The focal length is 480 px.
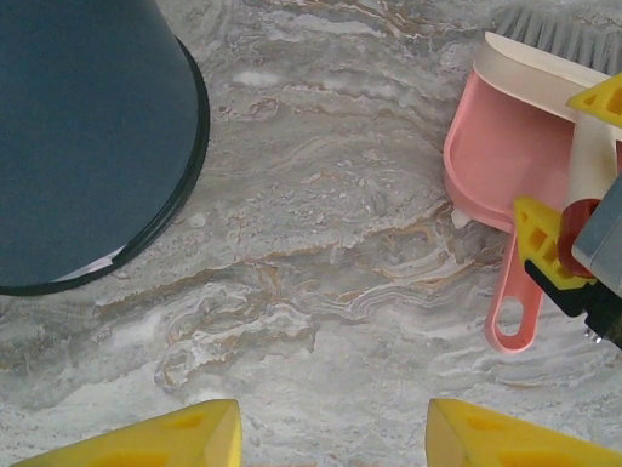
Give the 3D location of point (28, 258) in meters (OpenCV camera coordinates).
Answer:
(-0.161, 0.015, 0.275)

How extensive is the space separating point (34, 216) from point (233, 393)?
5.90 inches

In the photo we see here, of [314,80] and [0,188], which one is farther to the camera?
[314,80]

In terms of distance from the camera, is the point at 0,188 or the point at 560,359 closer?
the point at 0,188

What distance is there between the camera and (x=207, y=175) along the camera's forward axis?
0.34 metres

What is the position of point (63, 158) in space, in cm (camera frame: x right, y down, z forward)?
(-11.6, -3.5, 22.6)

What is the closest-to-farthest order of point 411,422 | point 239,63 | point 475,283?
point 411,422 < point 475,283 < point 239,63

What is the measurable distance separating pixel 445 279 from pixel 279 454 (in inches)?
5.85

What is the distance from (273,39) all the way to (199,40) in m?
0.06

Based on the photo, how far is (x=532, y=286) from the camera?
263mm

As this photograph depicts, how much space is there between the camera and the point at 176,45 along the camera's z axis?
1.067ft

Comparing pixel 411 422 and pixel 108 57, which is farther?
pixel 411 422

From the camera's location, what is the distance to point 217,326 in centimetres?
30.6

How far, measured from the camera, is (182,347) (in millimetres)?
304

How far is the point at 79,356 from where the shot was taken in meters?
0.31

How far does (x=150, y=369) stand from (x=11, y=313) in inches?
4.12

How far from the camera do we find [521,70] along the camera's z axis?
0.29 metres

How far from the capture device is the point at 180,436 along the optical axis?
74 millimetres

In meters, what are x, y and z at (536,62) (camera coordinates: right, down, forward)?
(0.139, -0.105, 0.290)

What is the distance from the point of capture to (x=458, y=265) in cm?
30.5

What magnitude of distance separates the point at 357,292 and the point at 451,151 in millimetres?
113

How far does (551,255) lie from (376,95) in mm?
177

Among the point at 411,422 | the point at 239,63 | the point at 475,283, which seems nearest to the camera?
the point at 411,422
